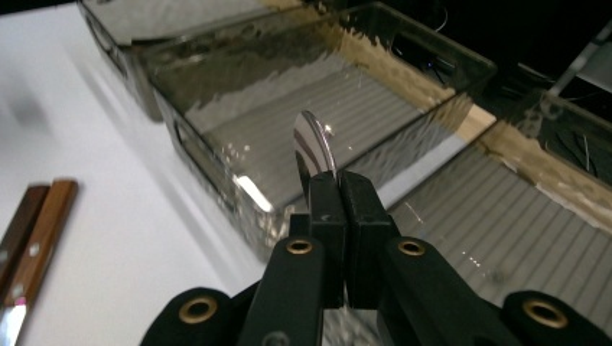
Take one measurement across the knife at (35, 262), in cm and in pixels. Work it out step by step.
True size ≈ 1.7 cm
Endpoints: (22, 257), (47, 267)
Size in the image = √((47 − 22)² + (267 − 257)²) = 27 px
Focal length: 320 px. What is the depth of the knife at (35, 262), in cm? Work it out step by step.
Depth = focal length × true size ÷ size in the image = 320 × 1.7 ÷ 27 = 20.1 cm
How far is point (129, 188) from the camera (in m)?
0.258
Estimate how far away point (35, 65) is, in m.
0.348
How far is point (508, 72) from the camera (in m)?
1.261
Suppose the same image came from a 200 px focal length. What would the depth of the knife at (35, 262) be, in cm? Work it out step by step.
Depth = focal length × true size ÷ size in the image = 200 × 1.7 ÷ 27 = 12.6 cm
